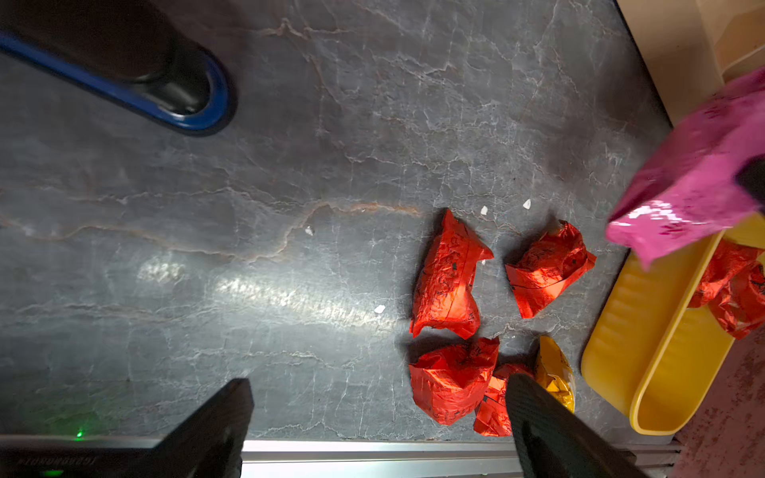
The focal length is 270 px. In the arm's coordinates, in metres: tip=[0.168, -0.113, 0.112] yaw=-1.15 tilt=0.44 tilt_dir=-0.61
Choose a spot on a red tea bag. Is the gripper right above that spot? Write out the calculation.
Red tea bag: pixel (450, 372)
Spot straight below the gripper: (325, 278)
Offset right in the image ≈ 0.089 m
Offset up in the image ≈ -0.077 m
Image right, in the arm's axes = (cos(yaw), sin(yaw)) = (cos(-1.15), sin(-1.15)) = (0.408, -0.913)
Image up, in the arm's axes = (-sin(yaw), cos(yaw)) = (0.913, 0.408)
Move = offset right · image right + offset up · image up = 0.089 · (0.408, -0.913) + (-0.077) · (0.913, 0.408) = (-0.034, -0.113) m
Target = tip + move = (0.168, -0.113) + (-0.034, -0.113) = (0.134, -0.226) m
Length of the move = √((-0.034)² + (-0.113)²) = 0.118 m
Lined up (within 0.02 m)? 0.118 ≥ 0.02, so no
